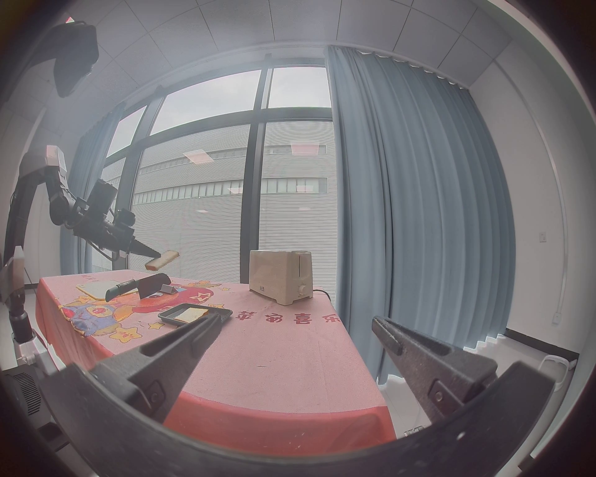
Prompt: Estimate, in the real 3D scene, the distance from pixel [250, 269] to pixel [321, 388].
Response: Around 50.8 cm, point to point.

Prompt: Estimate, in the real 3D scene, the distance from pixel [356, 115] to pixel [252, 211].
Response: Around 91.3 cm, point to point.

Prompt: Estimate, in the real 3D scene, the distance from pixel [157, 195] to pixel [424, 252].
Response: Around 204.6 cm, point to point.

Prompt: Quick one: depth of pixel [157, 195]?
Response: That's 111.3 cm.

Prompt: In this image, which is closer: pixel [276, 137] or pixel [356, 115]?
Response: Pixel [356, 115] is in front.

